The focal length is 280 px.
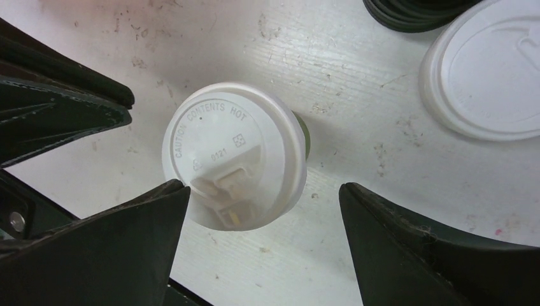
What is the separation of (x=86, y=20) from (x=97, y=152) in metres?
0.16

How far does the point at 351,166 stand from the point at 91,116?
0.20 metres

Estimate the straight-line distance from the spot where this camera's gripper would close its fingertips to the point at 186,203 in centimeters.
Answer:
4.2

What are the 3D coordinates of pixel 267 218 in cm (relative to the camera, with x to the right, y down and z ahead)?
(0.0, 3.5, 14.8)

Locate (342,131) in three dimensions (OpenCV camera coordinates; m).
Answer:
(0.067, -0.019, 0.246)

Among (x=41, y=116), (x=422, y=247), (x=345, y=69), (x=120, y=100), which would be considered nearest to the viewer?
(x=422, y=247)

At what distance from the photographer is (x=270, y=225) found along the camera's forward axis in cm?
28.2

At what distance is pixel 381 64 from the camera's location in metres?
0.23

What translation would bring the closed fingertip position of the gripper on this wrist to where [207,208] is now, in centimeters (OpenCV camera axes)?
(-3.1, 1.3, 0.4)

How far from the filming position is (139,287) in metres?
0.10

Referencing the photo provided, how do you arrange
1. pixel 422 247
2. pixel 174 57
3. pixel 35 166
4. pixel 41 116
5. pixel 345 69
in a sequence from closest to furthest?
1. pixel 422 247
2. pixel 41 116
3. pixel 345 69
4. pixel 174 57
5. pixel 35 166

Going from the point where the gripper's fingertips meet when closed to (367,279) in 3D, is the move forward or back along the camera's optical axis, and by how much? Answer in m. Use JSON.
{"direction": "back", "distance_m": 0.039}

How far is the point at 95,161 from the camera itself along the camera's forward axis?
34.6 centimetres

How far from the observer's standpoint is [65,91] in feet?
0.46

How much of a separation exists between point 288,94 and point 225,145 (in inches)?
5.05

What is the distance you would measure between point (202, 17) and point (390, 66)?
7.21 inches

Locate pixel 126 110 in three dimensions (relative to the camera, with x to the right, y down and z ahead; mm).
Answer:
(-83, -25, 161)

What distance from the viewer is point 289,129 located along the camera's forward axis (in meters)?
0.15

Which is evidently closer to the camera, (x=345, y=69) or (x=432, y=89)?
(x=432, y=89)

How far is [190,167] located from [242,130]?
0.04 m

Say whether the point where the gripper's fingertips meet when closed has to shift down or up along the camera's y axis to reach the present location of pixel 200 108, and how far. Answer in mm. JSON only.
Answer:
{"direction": "up", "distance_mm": 42}

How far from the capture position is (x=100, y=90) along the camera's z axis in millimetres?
165

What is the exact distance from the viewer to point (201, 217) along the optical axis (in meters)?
0.16

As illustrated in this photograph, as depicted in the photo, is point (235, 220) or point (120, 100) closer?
point (235, 220)

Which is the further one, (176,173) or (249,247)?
(249,247)

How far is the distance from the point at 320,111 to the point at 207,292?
0.800 feet

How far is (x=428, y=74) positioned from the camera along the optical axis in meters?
0.18
